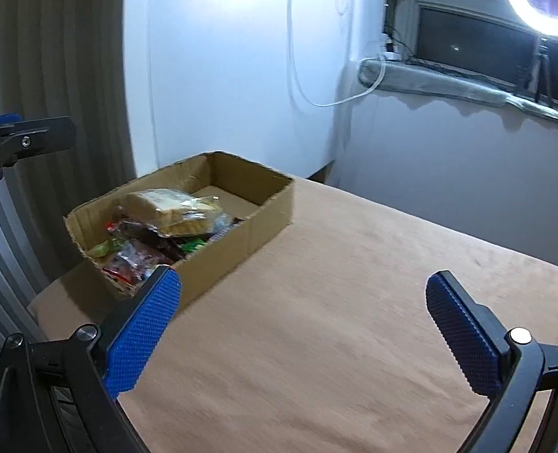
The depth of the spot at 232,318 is 0.276 m.
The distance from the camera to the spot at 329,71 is 0.690 m.
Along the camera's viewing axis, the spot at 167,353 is 0.237 m out.
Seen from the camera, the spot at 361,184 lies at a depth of 0.904 m.
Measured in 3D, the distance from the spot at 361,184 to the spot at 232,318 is 0.731 m.
